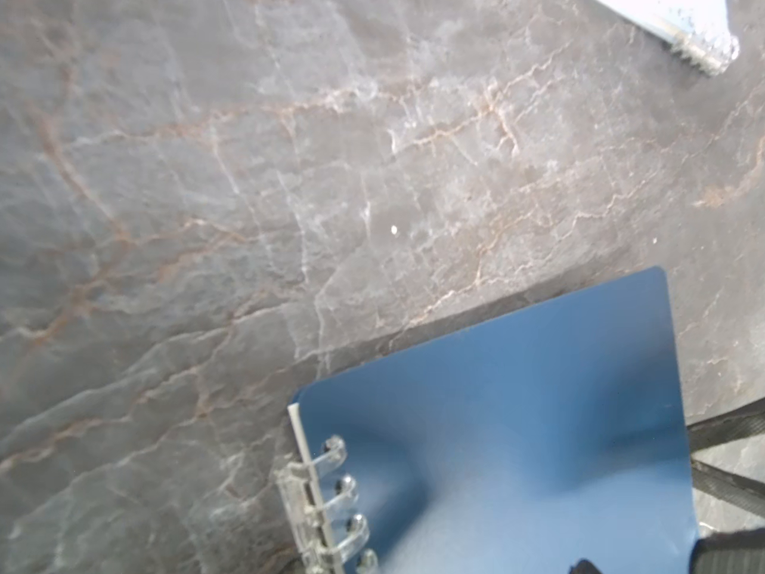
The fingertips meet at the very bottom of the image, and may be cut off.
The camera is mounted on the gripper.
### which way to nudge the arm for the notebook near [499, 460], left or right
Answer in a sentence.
With respect to the fingers, the notebook near [499, 460] is located on the right.

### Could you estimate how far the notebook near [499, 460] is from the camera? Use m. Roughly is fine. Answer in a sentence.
By my estimate, the notebook near [499, 460] is 0.13 m from the camera.

